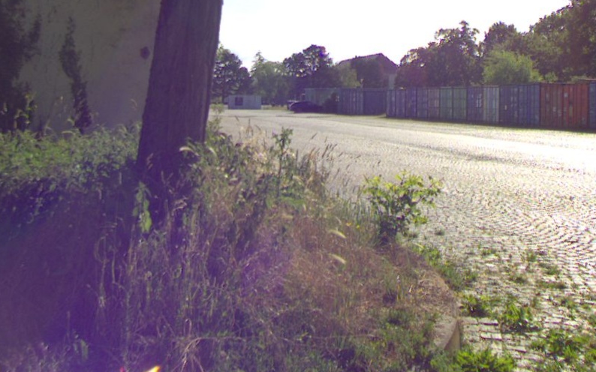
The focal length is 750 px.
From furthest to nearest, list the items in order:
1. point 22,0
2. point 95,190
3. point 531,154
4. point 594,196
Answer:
point 531,154
point 594,196
point 22,0
point 95,190

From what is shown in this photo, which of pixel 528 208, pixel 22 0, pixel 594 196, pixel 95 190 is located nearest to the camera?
pixel 95 190

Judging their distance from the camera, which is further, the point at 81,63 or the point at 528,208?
the point at 528,208

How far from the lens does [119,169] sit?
457 centimetres

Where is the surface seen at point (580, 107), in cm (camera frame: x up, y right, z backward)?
(427, 1572, -4164)

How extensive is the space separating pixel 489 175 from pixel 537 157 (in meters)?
6.59

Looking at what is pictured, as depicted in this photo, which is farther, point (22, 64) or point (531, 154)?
point (531, 154)

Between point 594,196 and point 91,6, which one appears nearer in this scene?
point 91,6

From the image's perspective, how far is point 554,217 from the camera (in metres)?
9.63

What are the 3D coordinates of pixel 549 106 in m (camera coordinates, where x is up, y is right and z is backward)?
(4.65, 15.04, -44.64)

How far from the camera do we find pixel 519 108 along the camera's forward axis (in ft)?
157

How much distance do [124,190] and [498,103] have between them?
4903cm

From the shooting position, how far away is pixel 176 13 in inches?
189

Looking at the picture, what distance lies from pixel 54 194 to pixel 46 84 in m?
5.23

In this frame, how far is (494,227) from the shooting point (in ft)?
29.4

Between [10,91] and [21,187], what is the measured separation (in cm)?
490

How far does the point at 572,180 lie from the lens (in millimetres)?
14190

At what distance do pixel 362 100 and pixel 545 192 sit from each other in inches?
2655

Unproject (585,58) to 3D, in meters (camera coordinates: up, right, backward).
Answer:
(11.63, 27.12, -69.97)

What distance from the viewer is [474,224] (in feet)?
30.0

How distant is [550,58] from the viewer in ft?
260

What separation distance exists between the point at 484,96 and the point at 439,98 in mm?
7493

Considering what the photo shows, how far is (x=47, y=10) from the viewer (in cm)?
911
